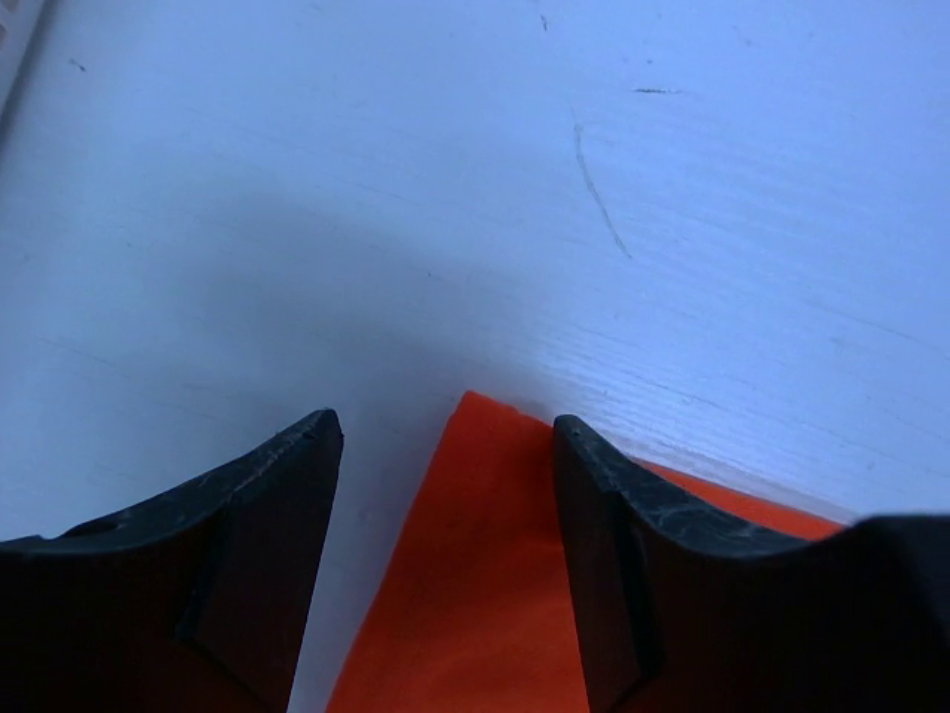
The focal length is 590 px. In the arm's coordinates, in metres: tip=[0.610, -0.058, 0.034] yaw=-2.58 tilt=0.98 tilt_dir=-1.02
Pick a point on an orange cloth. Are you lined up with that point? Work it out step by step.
Orange cloth: at (466, 632)
Where the gripper would land if lowered straight down: (443, 427)
Error right in the image ~ 0.007 m
Error up in the image ~ -0.055 m
Image right, in the arm's axes = (cos(yaw), sin(yaw)) = (cos(-2.58), sin(-2.58)) = (-0.846, -0.533)
Image up, in the arm's axes = (-sin(yaw), cos(yaw)) = (0.533, -0.846)
Move = error right * image right + error up * image up = 0.007 * (-0.846, -0.533) + (-0.055) * (0.533, -0.846) = (-0.035, 0.043) m
New position = tip + move = (0.610, -0.058) + (-0.035, 0.043) = (0.575, -0.015) m
Distance to move = sqrt((-0.035)**2 + 0.043**2) = 0.055 m
Lined up (within 0.02 m)? 0.055 >= 0.02, so no
